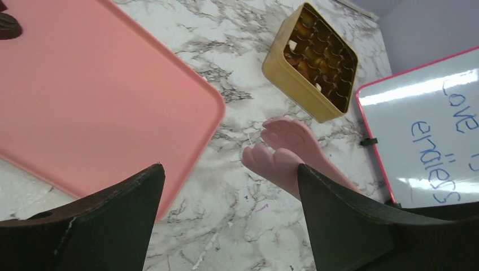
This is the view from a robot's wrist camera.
Moving sideways, through which edge could the pink tray seen at (110, 110) leave the frame after the shorter trip: right or left?
left

Going by the picture, should the pink tray seen at (110, 110) be shifted right or left to make it less off-centre?
right

